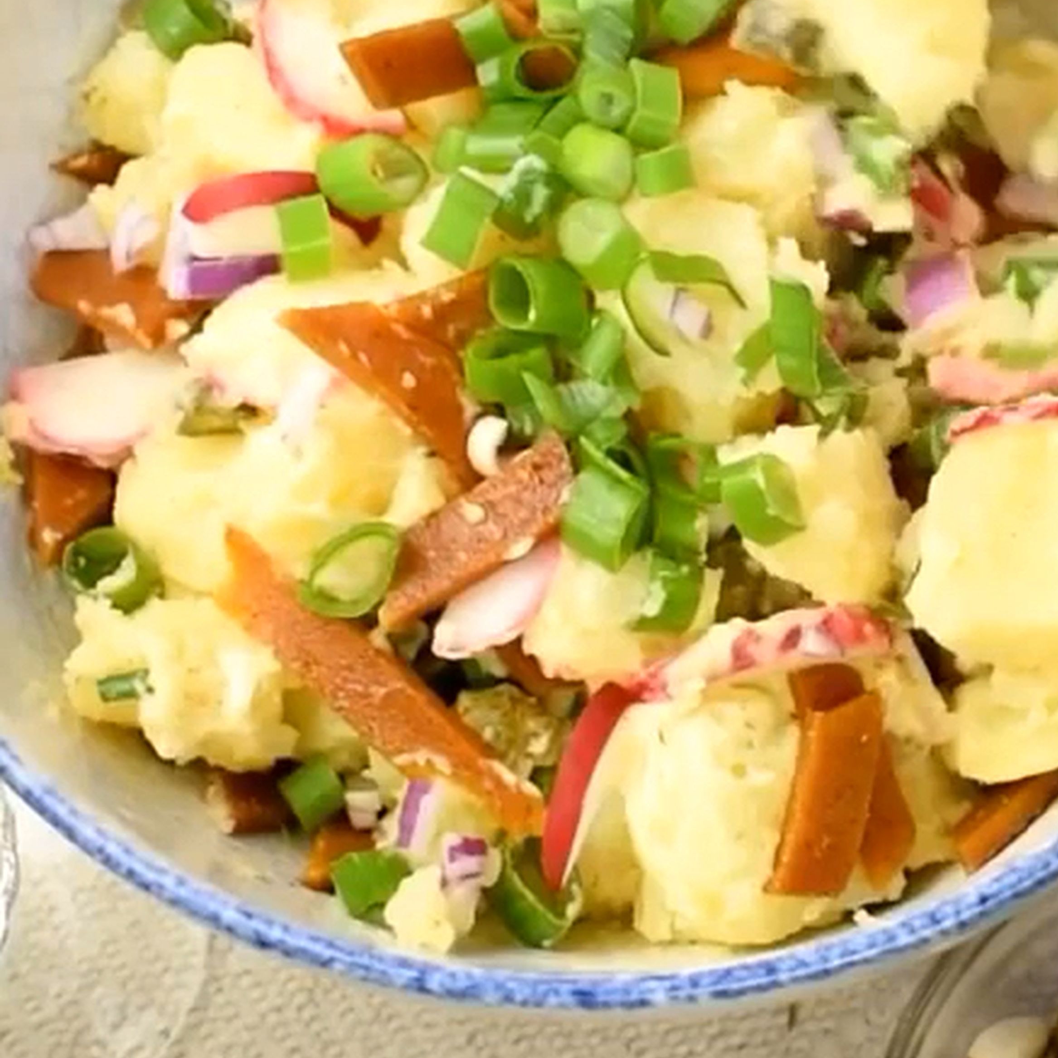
> From where this photo was taken, how far away is the sliced radish at pixel [767, 647]? Tell me briefly.
Somewhere near 424 millimetres.
> Guess how far the red radish skin at pixel [578, 780] is from the lens. Answer in a sentence.
The red radish skin at pixel [578, 780] sits about 430 millimetres away.
